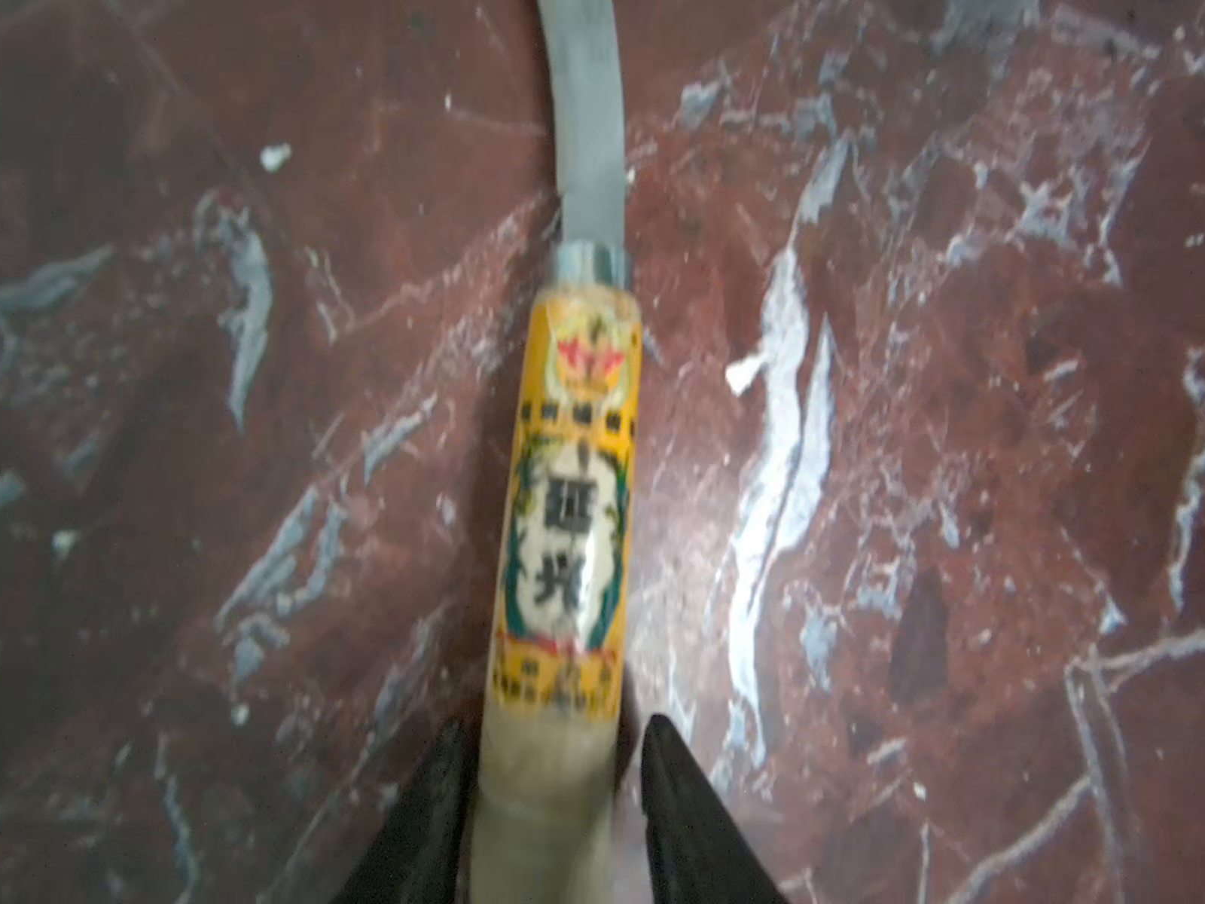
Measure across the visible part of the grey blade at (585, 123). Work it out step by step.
True span ≈ 1.4 cm
Edge pixels: (555, 127), (623, 120)
Span in pixels = sqrt((623 - 555)^2 + (127 - 120)^2) = 68 px
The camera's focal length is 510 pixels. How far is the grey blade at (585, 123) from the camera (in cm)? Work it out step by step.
Distance from the camera = focal length * true span / span in pixels = 510 * 1.4 / 68 = 10.5 cm
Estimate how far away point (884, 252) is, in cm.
11.4
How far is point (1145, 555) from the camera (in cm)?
12.3
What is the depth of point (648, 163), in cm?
10.7
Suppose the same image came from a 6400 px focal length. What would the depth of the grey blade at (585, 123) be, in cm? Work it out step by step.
Distance from the camera = focal length * true span / span in pixels = 6400 * 1.4 / 68 = 131.8 cm
